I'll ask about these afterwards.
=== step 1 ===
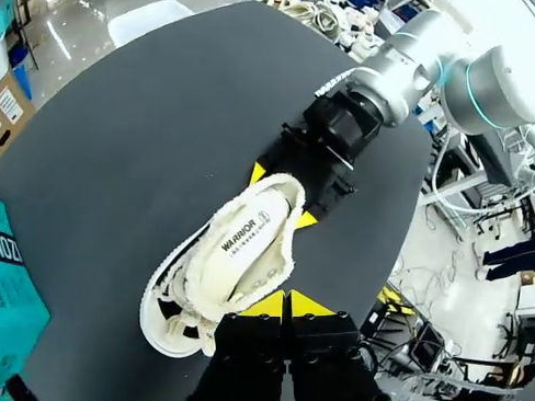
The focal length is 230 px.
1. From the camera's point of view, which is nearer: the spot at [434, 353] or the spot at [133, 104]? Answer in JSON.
{"answer": "spot at [133, 104]"}
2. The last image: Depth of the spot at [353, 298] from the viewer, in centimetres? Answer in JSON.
{"answer_cm": 30.5}
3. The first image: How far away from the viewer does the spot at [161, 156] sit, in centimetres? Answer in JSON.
{"answer_cm": 30.2}
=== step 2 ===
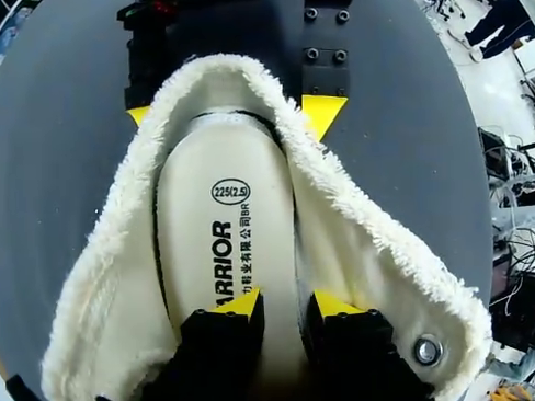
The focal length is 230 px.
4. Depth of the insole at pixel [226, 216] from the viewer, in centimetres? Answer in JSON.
{"answer_cm": 9.5}
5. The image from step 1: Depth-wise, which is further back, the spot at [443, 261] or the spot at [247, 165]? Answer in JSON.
{"answer": "spot at [443, 261]"}
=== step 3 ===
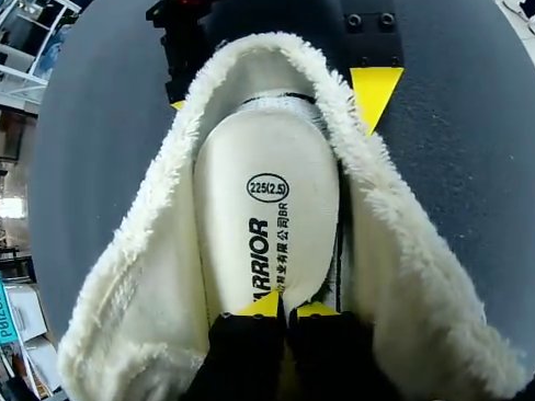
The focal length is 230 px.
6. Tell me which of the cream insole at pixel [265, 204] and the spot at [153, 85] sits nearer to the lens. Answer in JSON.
{"answer": "cream insole at pixel [265, 204]"}
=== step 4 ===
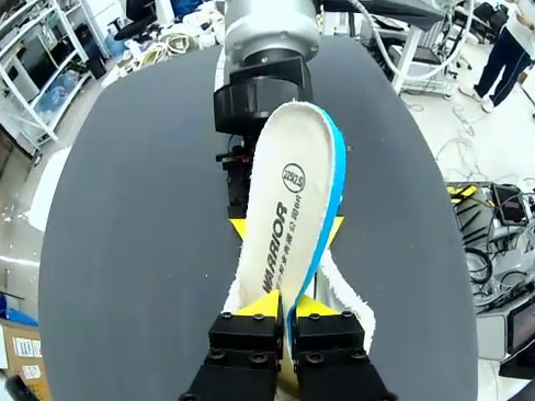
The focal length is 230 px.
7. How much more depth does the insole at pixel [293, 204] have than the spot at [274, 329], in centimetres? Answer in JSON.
{"answer_cm": 2.1}
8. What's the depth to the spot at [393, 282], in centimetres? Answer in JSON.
{"answer_cm": 20.7}
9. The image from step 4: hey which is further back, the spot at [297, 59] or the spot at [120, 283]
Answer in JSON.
{"answer": "spot at [120, 283]"}
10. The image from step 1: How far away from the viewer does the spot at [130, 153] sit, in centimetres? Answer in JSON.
{"answer_cm": 29.1}
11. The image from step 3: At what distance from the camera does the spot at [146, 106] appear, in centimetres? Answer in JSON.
{"answer_cm": 14.6}
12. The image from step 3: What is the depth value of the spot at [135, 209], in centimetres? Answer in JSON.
{"answer_cm": 5.9}
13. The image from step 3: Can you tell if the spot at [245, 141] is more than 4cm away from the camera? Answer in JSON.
{"answer": true}
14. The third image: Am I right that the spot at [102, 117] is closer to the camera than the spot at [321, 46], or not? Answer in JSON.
{"answer": false}
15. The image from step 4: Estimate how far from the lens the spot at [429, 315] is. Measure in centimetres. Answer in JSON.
{"answer_cm": 18.3}
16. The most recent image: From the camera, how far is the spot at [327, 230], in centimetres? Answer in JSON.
{"answer_cm": 8.7}
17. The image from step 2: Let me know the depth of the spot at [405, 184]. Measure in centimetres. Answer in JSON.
{"answer_cm": 13.1}
